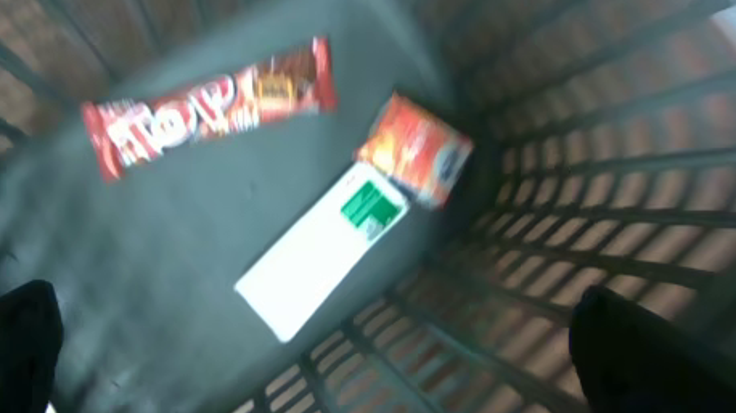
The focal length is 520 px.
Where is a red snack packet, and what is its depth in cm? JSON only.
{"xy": [280, 89], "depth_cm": 38.7}
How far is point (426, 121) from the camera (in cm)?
38.5
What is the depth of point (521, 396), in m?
0.209
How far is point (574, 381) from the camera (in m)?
0.199
